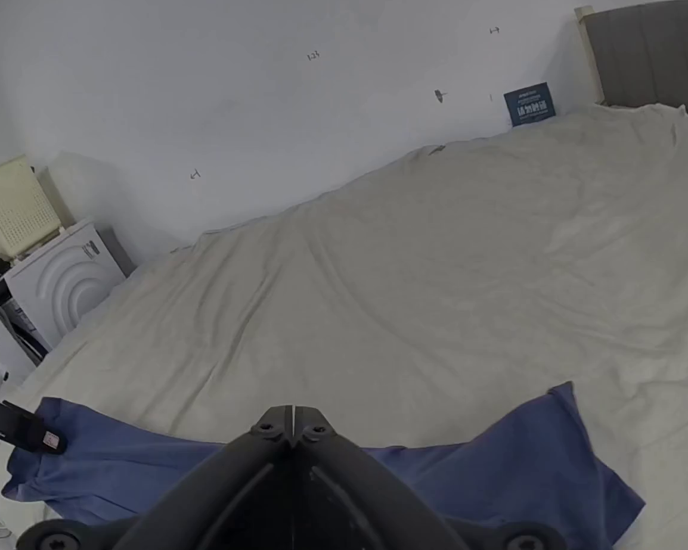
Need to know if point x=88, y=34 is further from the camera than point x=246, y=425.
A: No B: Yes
B: Yes
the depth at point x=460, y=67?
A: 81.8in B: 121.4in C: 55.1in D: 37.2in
D: 37.2in
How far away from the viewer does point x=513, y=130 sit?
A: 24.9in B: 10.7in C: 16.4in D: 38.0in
D: 38.0in
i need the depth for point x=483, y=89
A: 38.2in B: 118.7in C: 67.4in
A: 38.2in
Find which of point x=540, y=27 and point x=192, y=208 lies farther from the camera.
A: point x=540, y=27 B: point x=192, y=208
B: point x=192, y=208
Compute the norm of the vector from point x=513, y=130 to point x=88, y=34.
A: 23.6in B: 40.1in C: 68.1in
C: 68.1in
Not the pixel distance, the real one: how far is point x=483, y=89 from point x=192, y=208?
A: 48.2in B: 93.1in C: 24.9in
A: 48.2in
